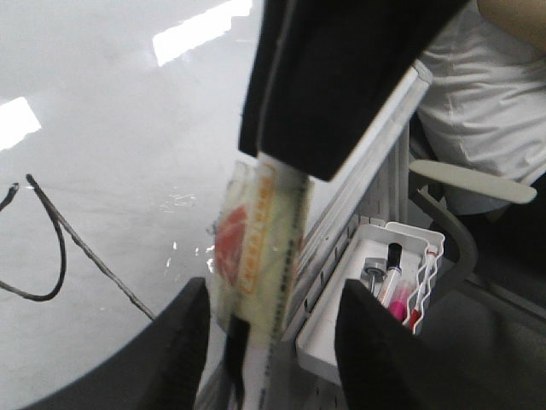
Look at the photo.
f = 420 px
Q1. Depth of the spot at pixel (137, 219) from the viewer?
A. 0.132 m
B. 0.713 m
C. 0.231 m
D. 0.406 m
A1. C. 0.231 m

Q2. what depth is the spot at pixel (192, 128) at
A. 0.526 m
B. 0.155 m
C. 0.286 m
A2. C. 0.286 m

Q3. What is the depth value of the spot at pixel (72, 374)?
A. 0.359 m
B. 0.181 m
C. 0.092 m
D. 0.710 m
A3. B. 0.181 m

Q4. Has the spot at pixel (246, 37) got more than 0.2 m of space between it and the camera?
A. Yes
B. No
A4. A. Yes

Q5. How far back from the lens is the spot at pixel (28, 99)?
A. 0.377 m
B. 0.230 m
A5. B. 0.230 m

